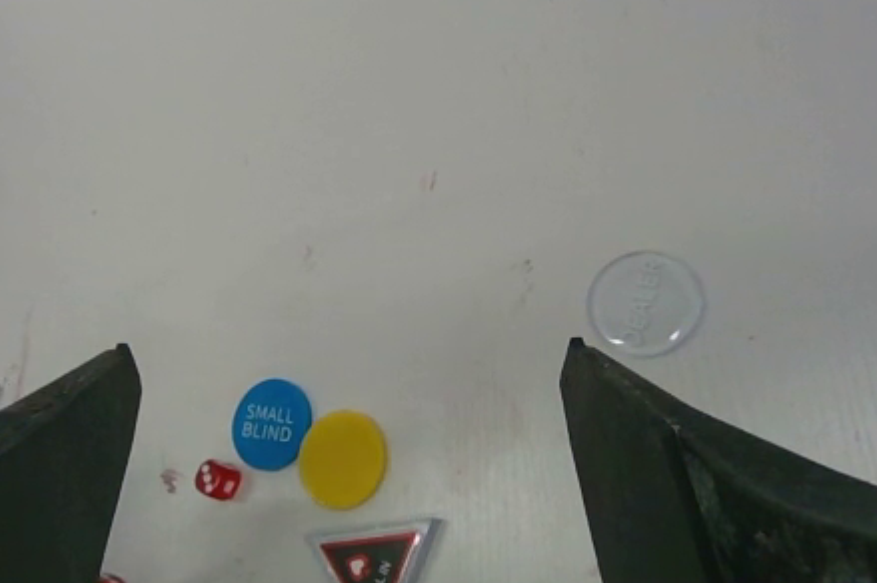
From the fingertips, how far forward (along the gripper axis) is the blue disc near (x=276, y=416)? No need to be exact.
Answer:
13 cm
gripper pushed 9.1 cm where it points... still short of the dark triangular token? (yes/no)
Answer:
No
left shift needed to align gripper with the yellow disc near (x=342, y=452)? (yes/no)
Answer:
Yes
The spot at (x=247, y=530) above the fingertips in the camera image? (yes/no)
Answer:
No
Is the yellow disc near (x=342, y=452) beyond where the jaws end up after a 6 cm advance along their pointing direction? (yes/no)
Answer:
Yes
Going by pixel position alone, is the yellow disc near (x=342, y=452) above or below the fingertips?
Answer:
Below
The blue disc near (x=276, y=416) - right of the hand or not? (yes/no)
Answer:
No
